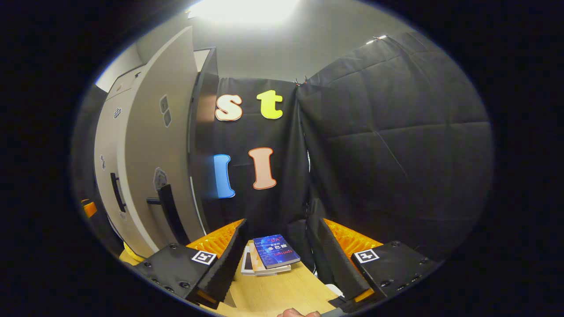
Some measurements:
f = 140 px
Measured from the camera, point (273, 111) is 38.4 in away.
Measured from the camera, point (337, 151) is 27.0 in away.
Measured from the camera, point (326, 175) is 31.3 in away.
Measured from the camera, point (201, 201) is 12.1 in away.
